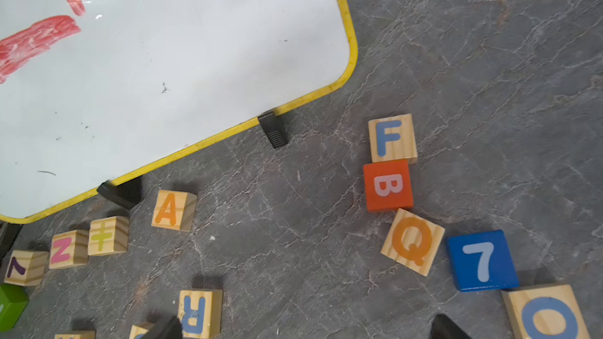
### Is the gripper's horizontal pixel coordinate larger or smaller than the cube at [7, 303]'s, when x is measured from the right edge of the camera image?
smaller

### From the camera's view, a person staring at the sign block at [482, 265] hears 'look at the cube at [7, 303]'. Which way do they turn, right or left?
left

